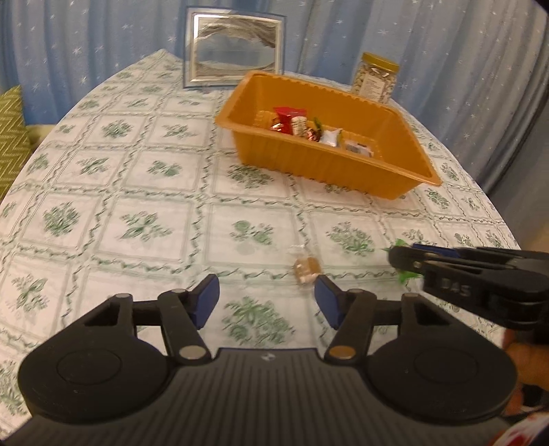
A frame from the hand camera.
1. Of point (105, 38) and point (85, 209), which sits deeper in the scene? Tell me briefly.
Depth comparison of point (105, 38) and point (85, 209): the farther is point (105, 38).
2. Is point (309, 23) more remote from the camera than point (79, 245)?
Yes.
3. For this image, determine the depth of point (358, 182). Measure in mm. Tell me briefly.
From the viewpoint of this photo, point (358, 182) is 294 millimetres away.
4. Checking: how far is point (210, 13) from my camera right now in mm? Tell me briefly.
Looking through the camera, point (210, 13) is about 366 millimetres away.
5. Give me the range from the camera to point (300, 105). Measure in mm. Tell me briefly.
The estimated depth of point (300, 105) from the camera is 398 millimetres.
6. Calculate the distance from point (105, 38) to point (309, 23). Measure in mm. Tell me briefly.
The real-world distance between point (105, 38) and point (309, 23) is approximately 630 millimetres.
